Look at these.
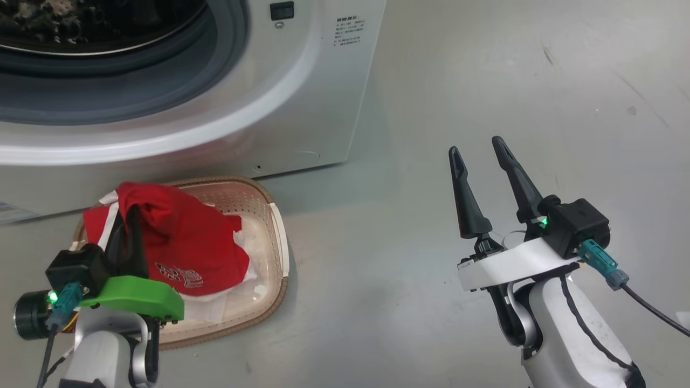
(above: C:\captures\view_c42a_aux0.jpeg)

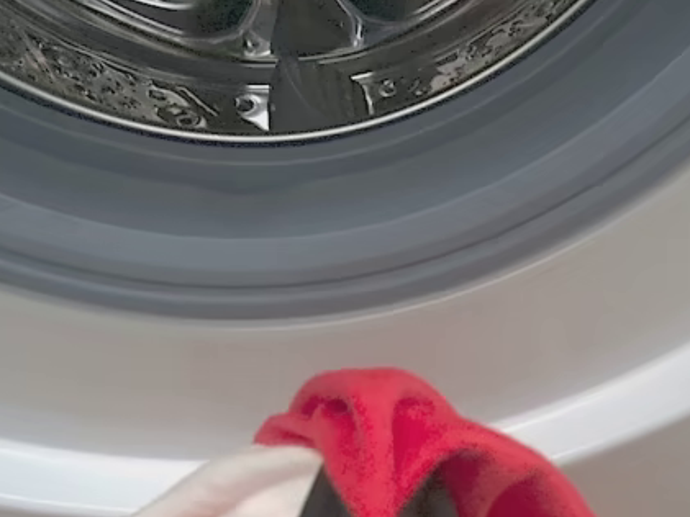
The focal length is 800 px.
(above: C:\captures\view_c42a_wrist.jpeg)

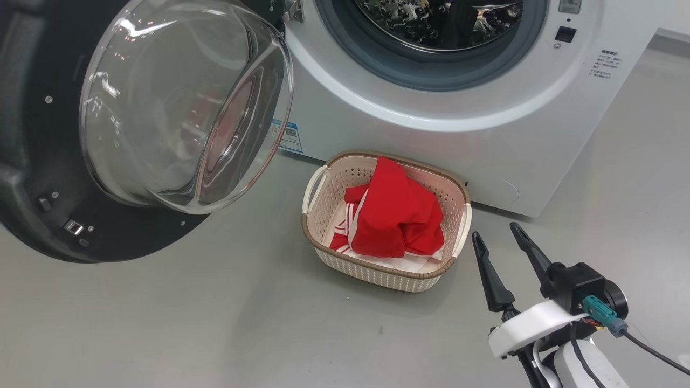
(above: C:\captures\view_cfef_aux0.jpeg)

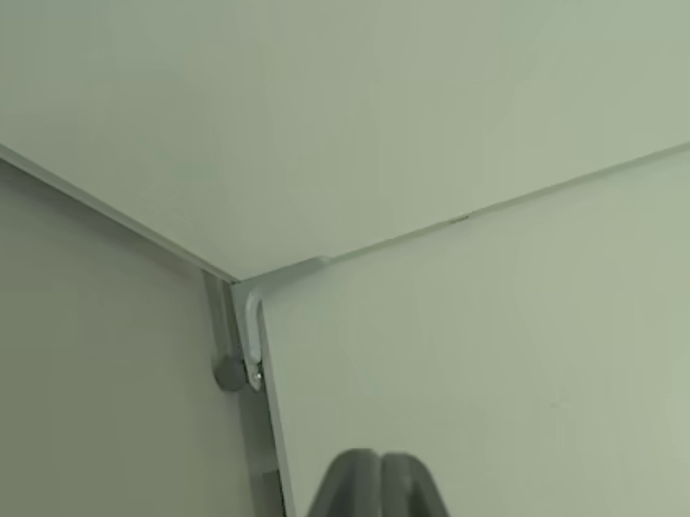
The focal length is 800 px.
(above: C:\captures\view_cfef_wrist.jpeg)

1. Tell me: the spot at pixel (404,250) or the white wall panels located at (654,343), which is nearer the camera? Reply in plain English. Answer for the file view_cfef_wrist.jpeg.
Looking at the spot at pixel (404,250) and the white wall panels located at (654,343), what sits nearer the lens is the white wall panels located at (654,343).
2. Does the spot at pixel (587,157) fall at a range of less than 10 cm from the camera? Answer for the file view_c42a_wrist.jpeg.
No
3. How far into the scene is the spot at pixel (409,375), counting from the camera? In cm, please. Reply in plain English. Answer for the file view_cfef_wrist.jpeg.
The distance between the lens and the spot at pixel (409,375) is 118.3 cm.
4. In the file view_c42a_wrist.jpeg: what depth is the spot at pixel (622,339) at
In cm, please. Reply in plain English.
Relative to the camera, the spot at pixel (622,339) sits at a depth of 25.3 cm.
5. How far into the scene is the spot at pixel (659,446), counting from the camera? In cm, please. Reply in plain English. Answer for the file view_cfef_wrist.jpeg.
The camera sees the spot at pixel (659,446) at a depth of 101.7 cm.
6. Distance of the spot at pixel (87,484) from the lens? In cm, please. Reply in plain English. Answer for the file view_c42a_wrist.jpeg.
The camera's distance to the spot at pixel (87,484) comes out to 25.9 cm.
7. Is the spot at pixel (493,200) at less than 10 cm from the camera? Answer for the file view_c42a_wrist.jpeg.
No
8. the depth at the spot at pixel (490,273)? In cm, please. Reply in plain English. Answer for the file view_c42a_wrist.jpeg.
The distance from the camera to the spot at pixel (490,273) is 23.5 cm.
